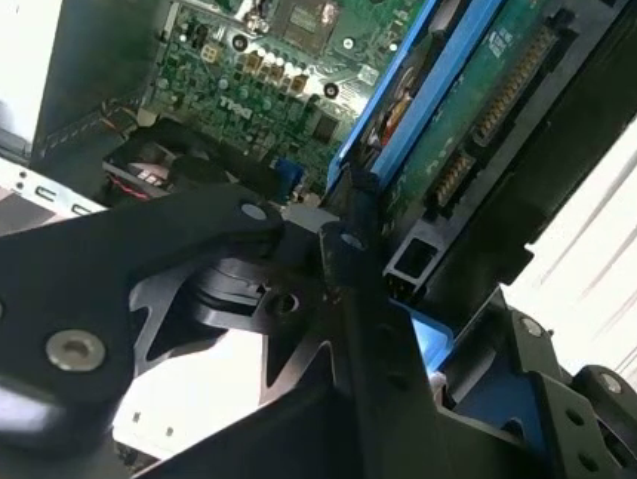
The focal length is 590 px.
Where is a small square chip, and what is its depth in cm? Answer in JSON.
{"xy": [307, 15], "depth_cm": 41.5}
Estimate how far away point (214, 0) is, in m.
0.417
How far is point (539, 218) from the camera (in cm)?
12.1
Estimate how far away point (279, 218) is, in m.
0.116
